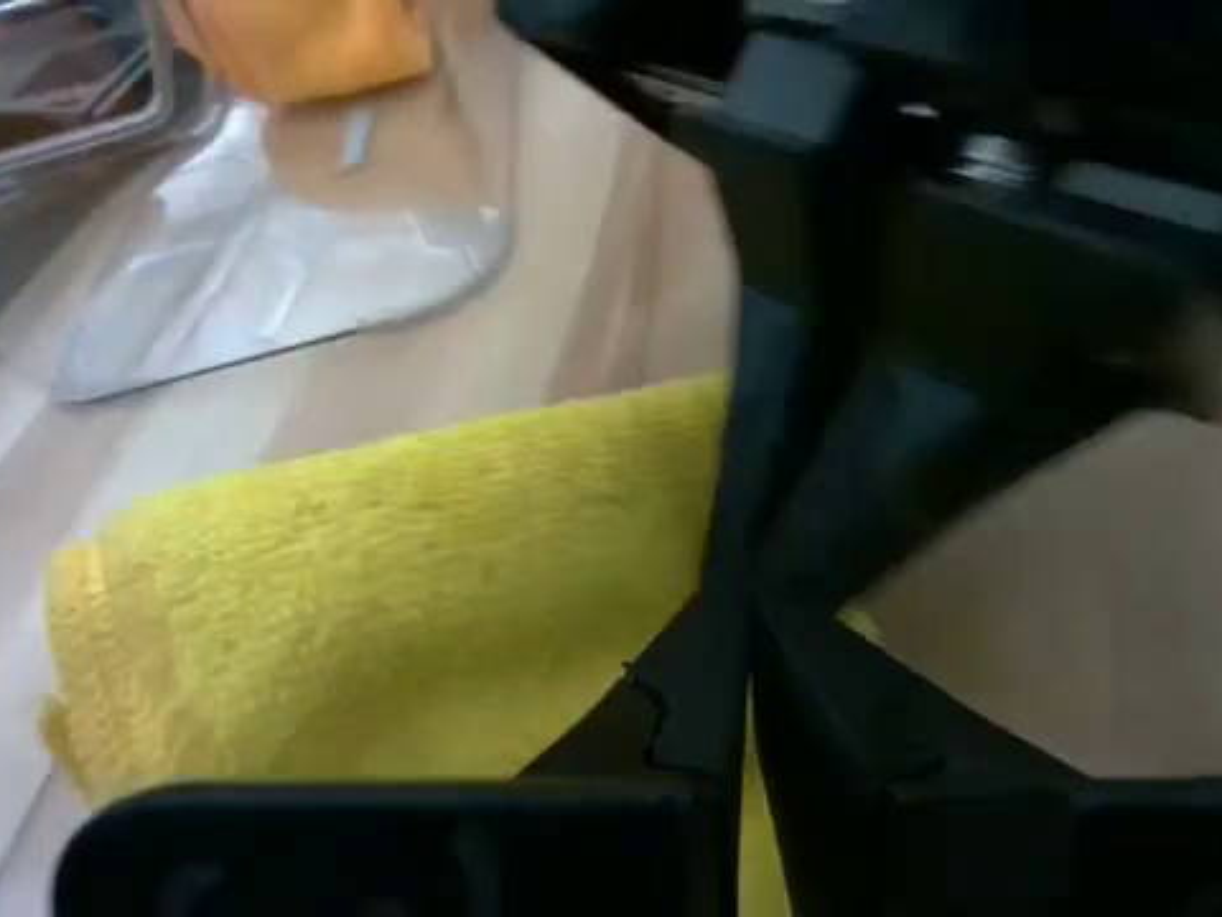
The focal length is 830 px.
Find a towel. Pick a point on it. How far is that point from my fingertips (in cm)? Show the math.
Where the fingertips would meet: at (745, 609), depth ≈ 11.0 cm
Towel: at (365, 612), depth ≈ 11.6 cm
Forward = object depth - fingertip depth = 11.6 - 11.0 = 0.6 cm
Right of the fingertips ≈ -5.3 cm
Down from the fingertips ≈ 0.2 cm
Total distance = √(forward² + right² + down²) = √(0.6² + (-5.3)² + 0.2²) = 5.3 cm
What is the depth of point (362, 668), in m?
0.116
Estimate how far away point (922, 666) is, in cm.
13.9
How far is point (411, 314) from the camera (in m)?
0.233
